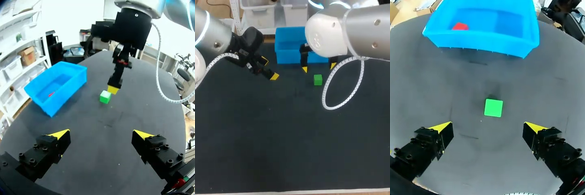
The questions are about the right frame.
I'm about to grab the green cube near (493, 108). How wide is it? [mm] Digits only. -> 29
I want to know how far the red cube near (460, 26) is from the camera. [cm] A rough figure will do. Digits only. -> 18
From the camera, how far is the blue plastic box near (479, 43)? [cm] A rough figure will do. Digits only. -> 18
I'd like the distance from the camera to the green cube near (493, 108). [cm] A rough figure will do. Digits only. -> 16
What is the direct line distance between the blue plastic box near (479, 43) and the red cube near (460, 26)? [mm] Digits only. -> 69
